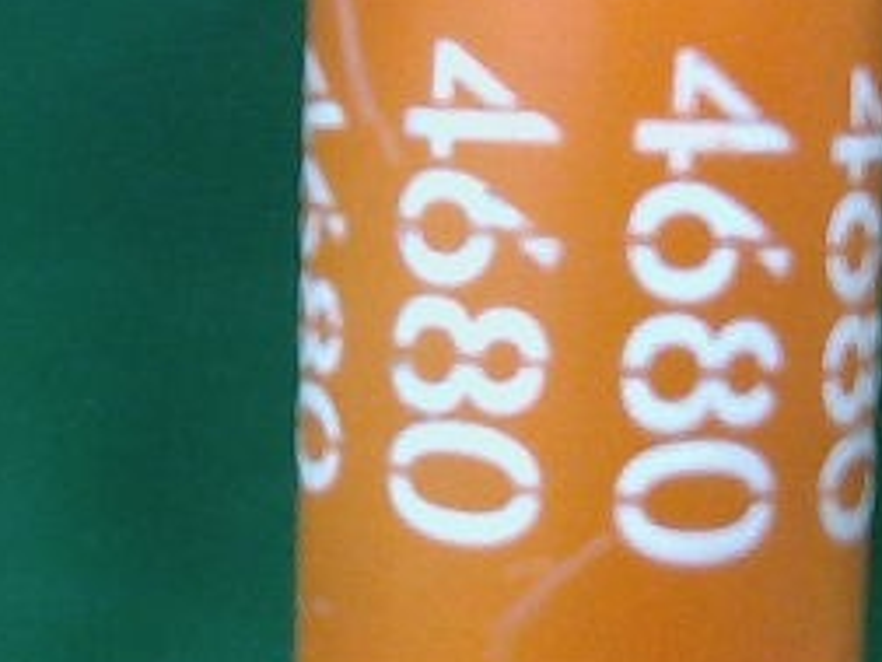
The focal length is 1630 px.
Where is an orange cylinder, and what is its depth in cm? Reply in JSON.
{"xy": [600, 82], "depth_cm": 11.1}
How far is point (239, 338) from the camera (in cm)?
15.5
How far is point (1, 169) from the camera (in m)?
0.15
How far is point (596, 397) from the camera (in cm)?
11.3
